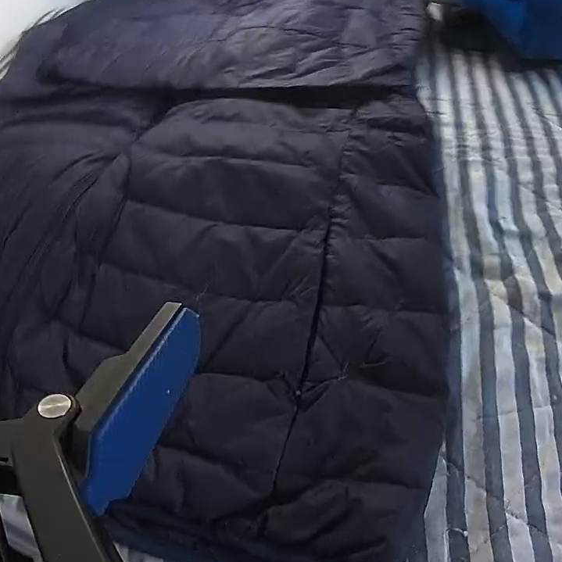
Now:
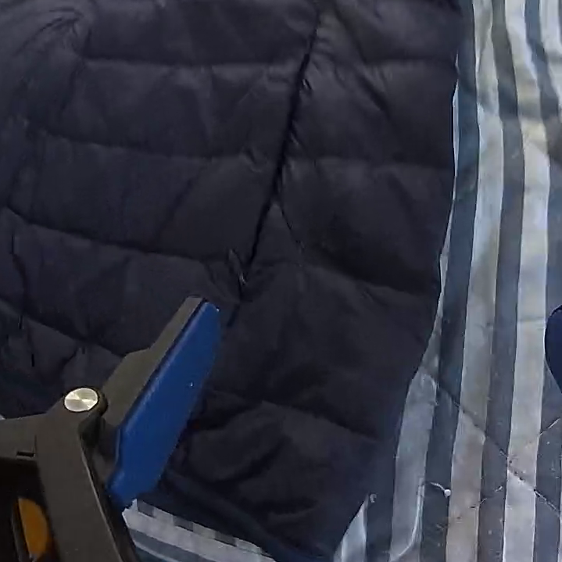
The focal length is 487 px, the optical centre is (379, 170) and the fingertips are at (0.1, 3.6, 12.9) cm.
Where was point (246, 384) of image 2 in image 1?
[311, 468]
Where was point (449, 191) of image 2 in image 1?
[448, 329]
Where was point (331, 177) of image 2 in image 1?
[360, 319]
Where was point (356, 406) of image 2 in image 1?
[408, 471]
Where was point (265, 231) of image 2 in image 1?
[313, 358]
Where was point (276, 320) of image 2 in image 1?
[331, 421]
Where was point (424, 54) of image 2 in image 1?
[419, 231]
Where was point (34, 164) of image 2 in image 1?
[84, 285]
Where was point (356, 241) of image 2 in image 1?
[385, 362]
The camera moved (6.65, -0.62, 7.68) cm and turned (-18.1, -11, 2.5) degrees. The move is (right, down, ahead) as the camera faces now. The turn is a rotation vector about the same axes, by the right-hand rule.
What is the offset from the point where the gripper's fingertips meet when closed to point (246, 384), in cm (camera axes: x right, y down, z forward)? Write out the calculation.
Same point in image 1: (311, 468)
Lens distortion: significant, but it mostly cancels in the depth
Corrected for the turn = (311, 468) rotated by (18.1, 11, -2.5) degrees = (417, 285)
Disparity in x = 417 - 246 = 171 px
Pixels from centre = 417 - 379 = 38 px
Depth = (focal length · move right - pixels from centre · move ahead) / disparity = (487 · 6.65 - 38 · 7.68) / 171 = (3238.55 - 291.84) / 171 = 2946.71 / 171 = 17.2 cm
Right of the camera ≈ -5.2 cm
Down from the camera ≈ 8.5 cm
From the fingertips = (right, down, depth) - fingertips = (-5.2, 8.5, 17.2) - (0.1, 3.6, 12.9) = (-5.3, 4.9, 4.3) cm
Would the fingertips close on that exact spot? no
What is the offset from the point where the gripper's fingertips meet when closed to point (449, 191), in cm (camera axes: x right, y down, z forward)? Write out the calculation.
Same point in image 1: (448, 329)
Lens distortion: small
Corrected for the turn = (448, 329) rotated by (18.1, 11, -2.5) degrees = (546, 168)
Disparity in x = 546 - 449 = 97 px
Pixels from centre = 546 - 379 = 167 px
Depth = (focal length · move right - pixels from centre · move ahead) / disparity = (487 · 6.65 - 167 · 7.68) / 97 = (3238.55 - 1282.56) / 97 = 1955.99 / 97 = 20.2 cm
Right of the camera = (x - centre x) · depth / focal length = (449 - 379) · 20.2 / 487 = 2.9 cm
Down from the camera = (y - centre y) · depth / focal length = (191 - 170) · 20.2 / 487 = 0.9 cm
From the fingertips = (right, down, depth) - fingertips = (2.9, 0.9, 20.2) - (0.1, 3.6, 12.9) = (2.8, -2.7, 7.3) cm
Would the fingertips close on that exact spot? no
